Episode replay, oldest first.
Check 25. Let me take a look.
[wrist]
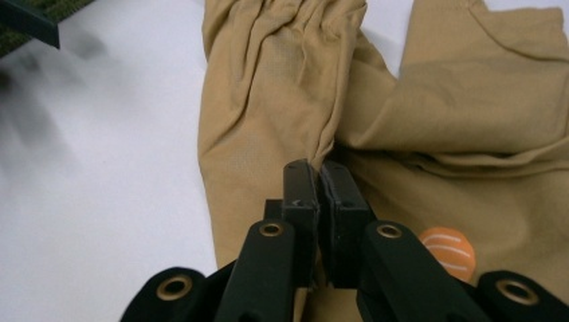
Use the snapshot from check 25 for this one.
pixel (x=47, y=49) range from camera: 11 in
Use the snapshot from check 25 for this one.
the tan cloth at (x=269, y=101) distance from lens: 5 in
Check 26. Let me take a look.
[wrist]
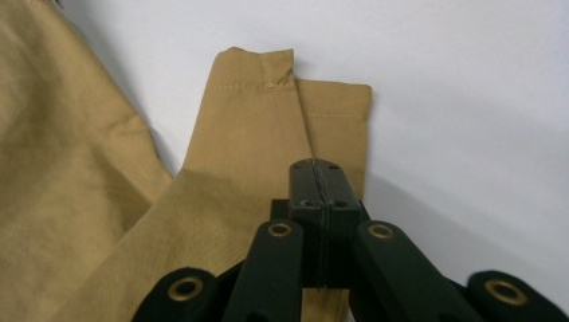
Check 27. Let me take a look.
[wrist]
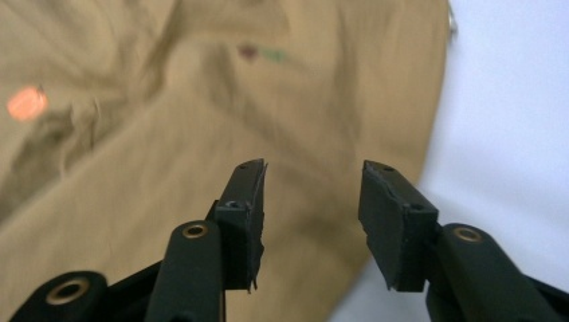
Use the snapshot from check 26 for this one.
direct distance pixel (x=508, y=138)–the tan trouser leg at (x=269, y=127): 4 in
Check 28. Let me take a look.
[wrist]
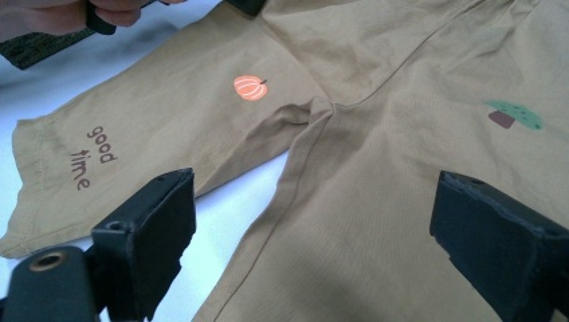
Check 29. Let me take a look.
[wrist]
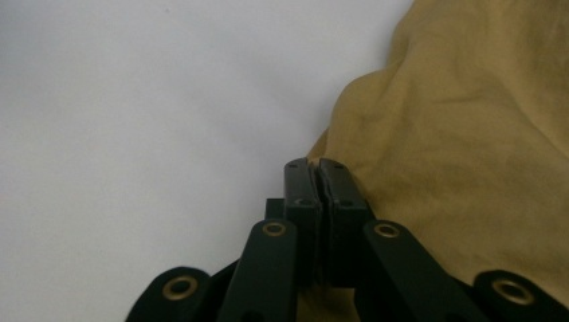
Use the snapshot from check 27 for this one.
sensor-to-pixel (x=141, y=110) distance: 7 in
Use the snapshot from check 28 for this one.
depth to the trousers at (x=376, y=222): 6 in
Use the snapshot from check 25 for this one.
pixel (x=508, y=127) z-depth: 4 in
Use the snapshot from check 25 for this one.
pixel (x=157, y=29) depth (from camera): 10 in
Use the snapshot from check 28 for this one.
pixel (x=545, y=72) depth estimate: 8 in
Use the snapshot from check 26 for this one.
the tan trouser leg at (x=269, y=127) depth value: 5 in
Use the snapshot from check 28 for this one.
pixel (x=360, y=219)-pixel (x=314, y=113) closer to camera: Pixel (x=360, y=219)
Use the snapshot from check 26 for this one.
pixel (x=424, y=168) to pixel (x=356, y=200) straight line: 3 in
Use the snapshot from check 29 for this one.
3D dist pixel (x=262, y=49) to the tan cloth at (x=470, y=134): 4 in
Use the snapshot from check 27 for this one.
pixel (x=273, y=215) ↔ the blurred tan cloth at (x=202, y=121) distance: 3 in
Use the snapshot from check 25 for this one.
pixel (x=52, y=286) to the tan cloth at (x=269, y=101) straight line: 6 in
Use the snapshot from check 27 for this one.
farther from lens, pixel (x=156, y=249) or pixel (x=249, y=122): Pixel (x=249, y=122)
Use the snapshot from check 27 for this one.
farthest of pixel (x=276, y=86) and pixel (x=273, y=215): Pixel (x=276, y=86)
